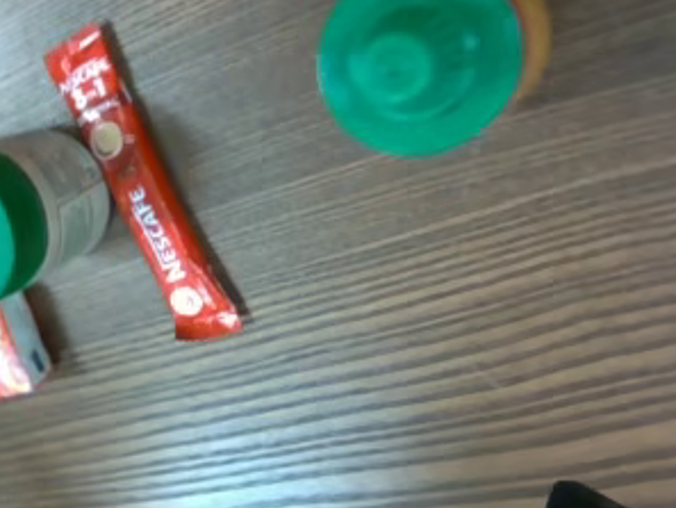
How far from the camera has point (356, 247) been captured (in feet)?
1.082

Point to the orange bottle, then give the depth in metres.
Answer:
(429, 53), 0.146 metres

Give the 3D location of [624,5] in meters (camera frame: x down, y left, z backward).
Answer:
(-0.088, -0.099, -0.285)

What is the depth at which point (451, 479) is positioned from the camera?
1.153ft

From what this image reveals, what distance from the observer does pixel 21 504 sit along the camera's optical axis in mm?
415

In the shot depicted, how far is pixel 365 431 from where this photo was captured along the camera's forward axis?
35.4 cm

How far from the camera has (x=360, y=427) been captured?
1.160 ft

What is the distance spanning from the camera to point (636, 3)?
284mm

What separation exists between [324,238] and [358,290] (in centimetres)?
2.8

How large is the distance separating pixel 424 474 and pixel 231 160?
0.552 ft

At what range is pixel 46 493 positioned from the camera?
408 mm

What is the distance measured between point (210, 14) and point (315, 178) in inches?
3.31

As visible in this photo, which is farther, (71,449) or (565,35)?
(71,449)

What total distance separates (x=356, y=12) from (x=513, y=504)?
0.262 meters

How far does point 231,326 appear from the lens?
0.345 metres

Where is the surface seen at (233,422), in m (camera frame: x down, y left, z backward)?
(0.084, 0.053, -0.367)

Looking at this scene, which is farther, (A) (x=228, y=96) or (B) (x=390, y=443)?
(B) (x=390, y=443)

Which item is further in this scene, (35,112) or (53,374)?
(53,374)

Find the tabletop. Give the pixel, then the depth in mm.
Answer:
(645,292), 312 mm
